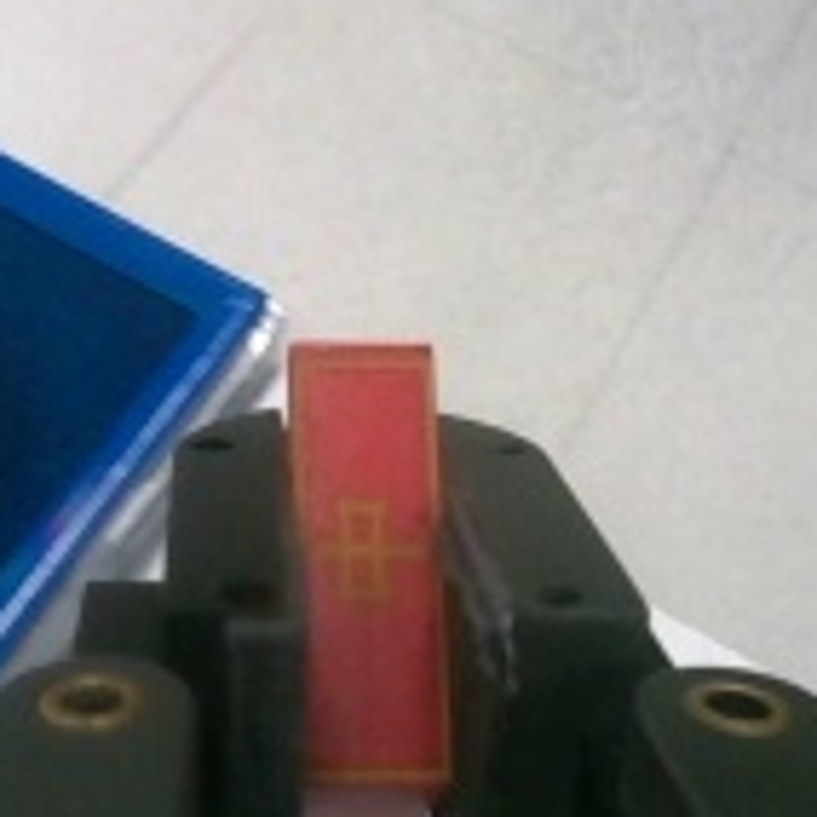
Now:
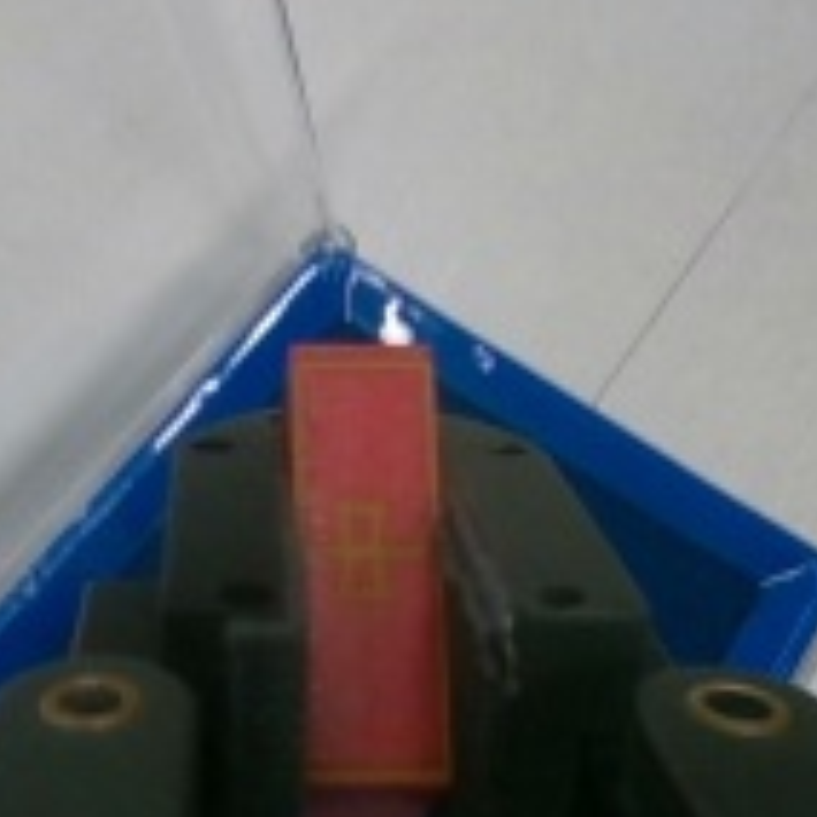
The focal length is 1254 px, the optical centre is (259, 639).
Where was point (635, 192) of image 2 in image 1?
[159, 33]
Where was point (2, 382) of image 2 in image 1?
out of view
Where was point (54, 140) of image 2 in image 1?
out of view
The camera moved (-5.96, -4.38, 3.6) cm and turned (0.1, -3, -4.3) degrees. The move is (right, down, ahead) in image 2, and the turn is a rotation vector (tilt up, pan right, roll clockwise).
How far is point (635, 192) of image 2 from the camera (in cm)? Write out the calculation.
Match in image 1: (159, 33)
Lens distortion: small
Without the rotation = (159, 33) rotated by (-0.1, 3, 4.3) degrees = (270, 33)
Parallax in x = 270 - 635 = -365 px
Pixels from centre = 270 - 259 = 11 px
Depth = (focal length * move right - pixels from centre * move ahead) / parallax = (1254 * (-5.96) - 11 * 3.6) / (-365) = (-7473.84 - 39.6) / (-365) = -7513.44 / (-365) = 20.6 cm
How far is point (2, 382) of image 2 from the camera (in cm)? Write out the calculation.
Match in image 1: out of view, so can't triangulate
Depth ~ 17.9 cm
